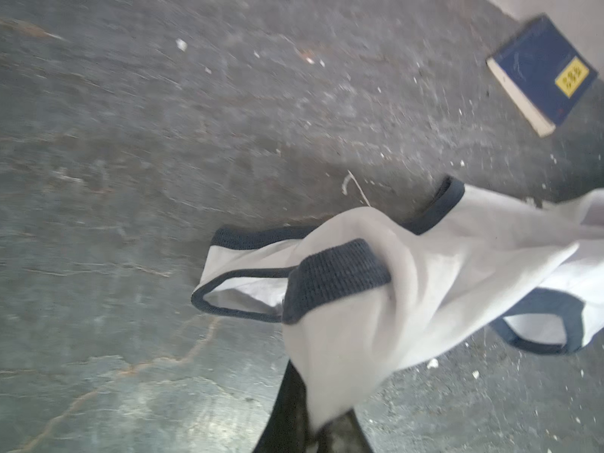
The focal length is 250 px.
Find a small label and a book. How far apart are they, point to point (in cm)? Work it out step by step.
Small label: pixel (575, 73), depth ≈ 39.9 cm
Book: pixel (544, 74), depth ≈ 37.7 cm
Offset across the image ≈ 6.9 cm
Depth offset = 39.9 − 37.7 = 2.2 cm
Distance = √(offset across the image² + depth offset²) = √(6.9² + 2.2²) = 7.2 cm
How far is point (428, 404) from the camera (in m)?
0.238
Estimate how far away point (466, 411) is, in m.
0.248
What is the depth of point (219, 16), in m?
0.261
